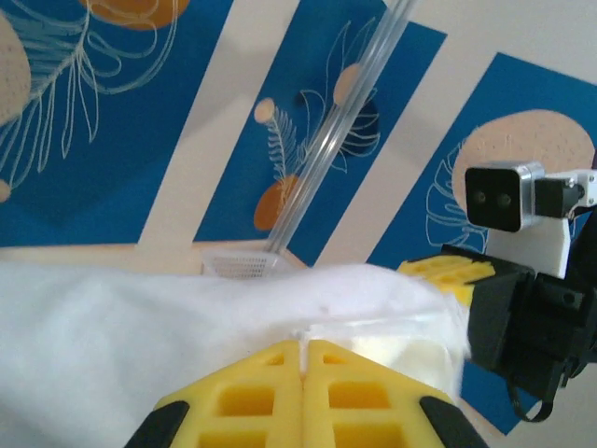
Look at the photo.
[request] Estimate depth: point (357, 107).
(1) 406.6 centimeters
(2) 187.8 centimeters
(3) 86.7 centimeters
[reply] 3
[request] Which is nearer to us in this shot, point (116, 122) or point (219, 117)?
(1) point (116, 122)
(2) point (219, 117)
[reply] 1
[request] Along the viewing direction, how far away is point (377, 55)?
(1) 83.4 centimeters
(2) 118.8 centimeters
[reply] 1
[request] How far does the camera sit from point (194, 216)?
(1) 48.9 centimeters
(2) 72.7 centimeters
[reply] 2
